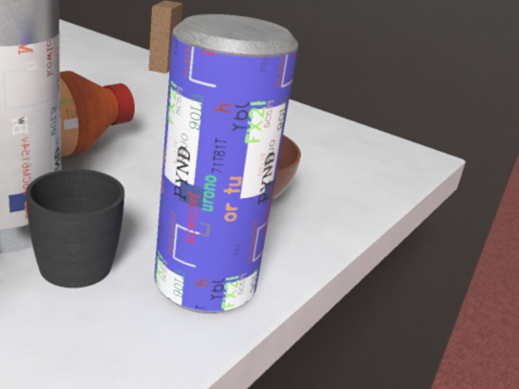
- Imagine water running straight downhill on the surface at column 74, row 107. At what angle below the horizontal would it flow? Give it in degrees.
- 60 deg
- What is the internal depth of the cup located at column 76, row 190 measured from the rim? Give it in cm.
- 3.7 centimeters
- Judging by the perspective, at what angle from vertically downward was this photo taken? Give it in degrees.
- 62 deg
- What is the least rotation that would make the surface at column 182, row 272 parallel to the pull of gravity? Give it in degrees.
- 0 deg
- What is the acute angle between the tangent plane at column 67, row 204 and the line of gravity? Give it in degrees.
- 5 deg
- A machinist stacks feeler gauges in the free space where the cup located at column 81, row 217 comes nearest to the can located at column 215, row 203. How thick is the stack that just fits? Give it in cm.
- 1.8 centimeters
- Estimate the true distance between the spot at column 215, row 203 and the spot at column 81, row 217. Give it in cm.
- 6.3 centimeters
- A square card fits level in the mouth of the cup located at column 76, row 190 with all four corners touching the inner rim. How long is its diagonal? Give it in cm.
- 4.3 centimeters
